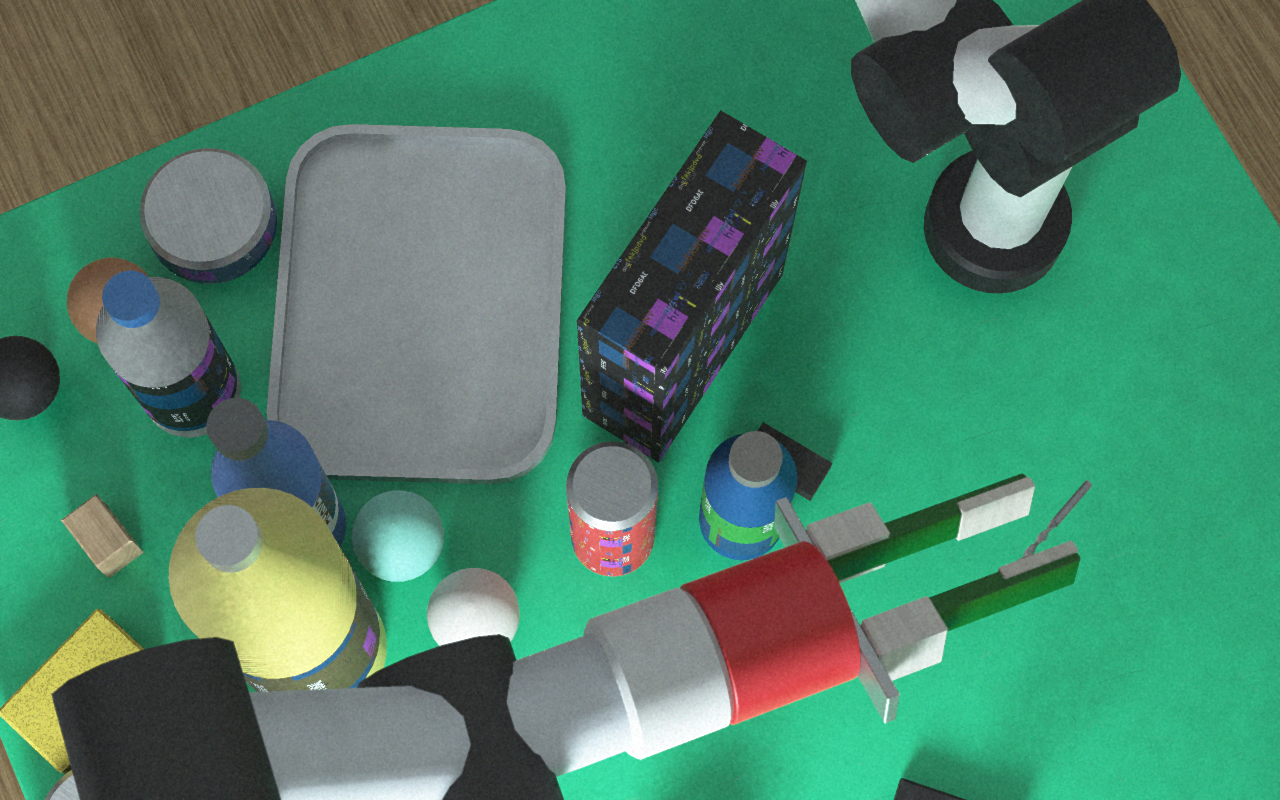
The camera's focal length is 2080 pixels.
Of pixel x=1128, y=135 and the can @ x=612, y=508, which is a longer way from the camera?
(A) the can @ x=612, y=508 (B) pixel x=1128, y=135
B
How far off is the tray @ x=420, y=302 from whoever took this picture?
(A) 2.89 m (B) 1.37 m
B
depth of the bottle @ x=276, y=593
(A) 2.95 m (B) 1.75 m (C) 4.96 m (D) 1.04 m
D
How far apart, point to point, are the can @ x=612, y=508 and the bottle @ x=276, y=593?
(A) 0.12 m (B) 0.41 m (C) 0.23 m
C
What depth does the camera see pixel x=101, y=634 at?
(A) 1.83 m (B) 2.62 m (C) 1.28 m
C
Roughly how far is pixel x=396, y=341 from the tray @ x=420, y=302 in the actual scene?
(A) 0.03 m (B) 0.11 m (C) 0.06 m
A
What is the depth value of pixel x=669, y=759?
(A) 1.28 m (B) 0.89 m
A
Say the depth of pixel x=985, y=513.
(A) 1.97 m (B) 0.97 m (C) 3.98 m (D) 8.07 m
B
